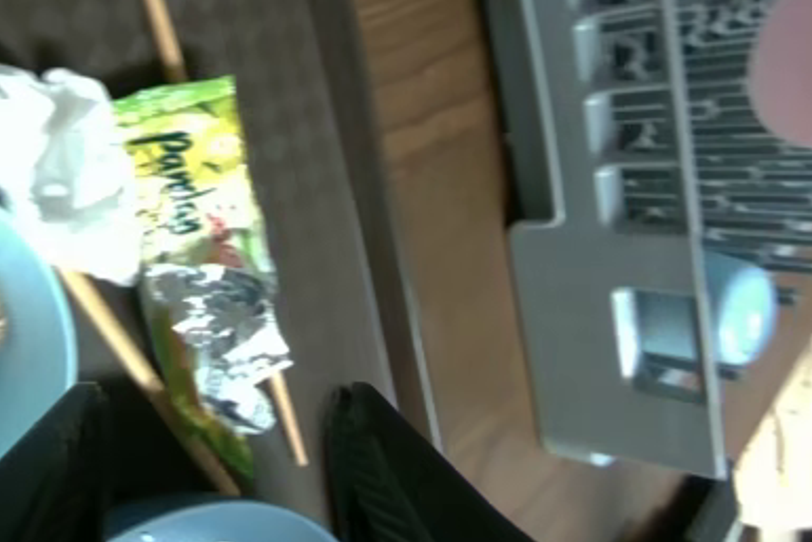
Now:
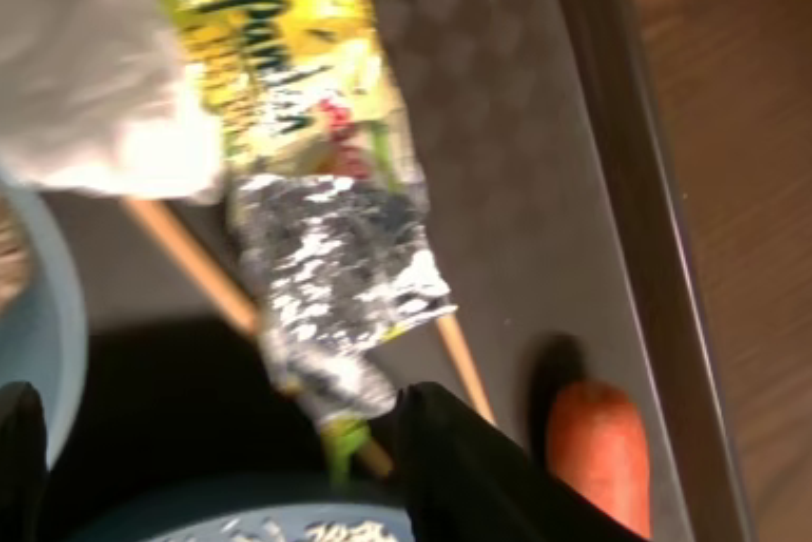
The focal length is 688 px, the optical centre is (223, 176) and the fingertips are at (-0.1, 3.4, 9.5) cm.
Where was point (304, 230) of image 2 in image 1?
[191, 306]
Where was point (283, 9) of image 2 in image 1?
[188, 147]
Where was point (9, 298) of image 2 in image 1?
out of view
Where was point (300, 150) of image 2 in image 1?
[192, 247]
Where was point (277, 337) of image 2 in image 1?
[195, 377]
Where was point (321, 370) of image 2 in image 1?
[227, 399]
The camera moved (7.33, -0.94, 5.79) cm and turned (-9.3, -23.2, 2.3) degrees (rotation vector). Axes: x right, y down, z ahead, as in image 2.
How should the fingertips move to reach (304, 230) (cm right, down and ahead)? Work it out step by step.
Match in image 1: (191, 306)
Lens distortion: small
Corrected for the turn = (191, 306) rotated by (9.3, 23.2, -2.3) degrees = (483, 192)
Disparity in x = 483 - 304 = 179 px
Pixels from centre = 483 - 223 = 260 px
Depth = (focal length * move right - pixels from centre * move ahead) / disparity = (688 * 7.33 - 260 * 5.79) / 179 = (5043.04 - 1505.4) / 179 = 3537.64 / 179 = 19.8 cm
Right of the camera = (x - centre x) * depth / focal length = (304 - 223) * 19.8 / 688 = 2.3 cm
Down from the camera = (y - centre y) * depth / focal length = (230 - 176) * 19.8 / 688 = 1.6 cm
From the fingertips = (right, down, depth) - fingertips = (2.3, 1.6, 19.8) - (-0.1, 3.4, 9.5) = (2.4, -1.8, 10.3) cm
Between the fingers? no
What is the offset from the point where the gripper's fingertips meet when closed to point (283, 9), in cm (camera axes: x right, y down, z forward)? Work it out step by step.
Match in image 1: (188, 147)
Lens distortion: small
Corrected for the turn = (188, 147) rotated by (9.3, 23.2, -2.3) degrees = (477, 22)
Disparity in x = 477 - 283 = 194 px
Pixels from centre = 477 - 223 = 254 px
Depth = (focal length * move right - pixels from centre * move ahead) / disparity = (688 * 7.33 - 254 * 5.79) / 194 = (5043.04 - 1470.66) / 194 = 3572.38 / 194 = 18.4 cm
Right of the camera = (x - centre x) * depth / focal length = (283 - 223) * 18.4 / 688 = 1.6 cm
Down from the camera = (y - centre y) * depth / focal length = (9 - 176) * 18.4 / 688 = -4.5 cm
From the fingertips = (right, down, depth) - fingertips = (1.6, -4.5, 18.4) - (-0.1, 3.4, 9.5) = (1.7, -7.9, 8.9) cm
Between the fingers? no
